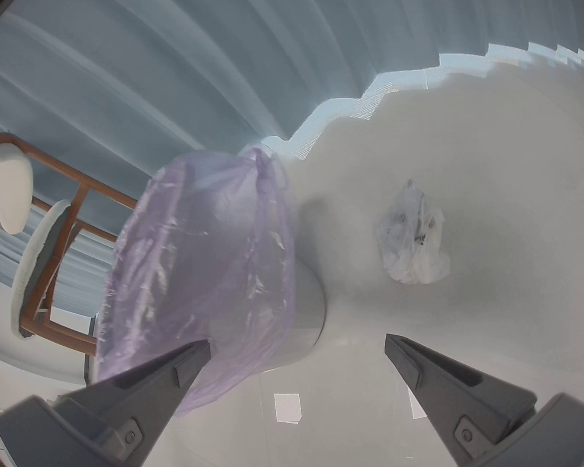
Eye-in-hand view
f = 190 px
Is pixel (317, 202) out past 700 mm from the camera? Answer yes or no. no
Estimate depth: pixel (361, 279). 25.4 cm
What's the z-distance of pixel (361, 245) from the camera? 27.9 cm
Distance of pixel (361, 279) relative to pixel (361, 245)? 5.3 cm
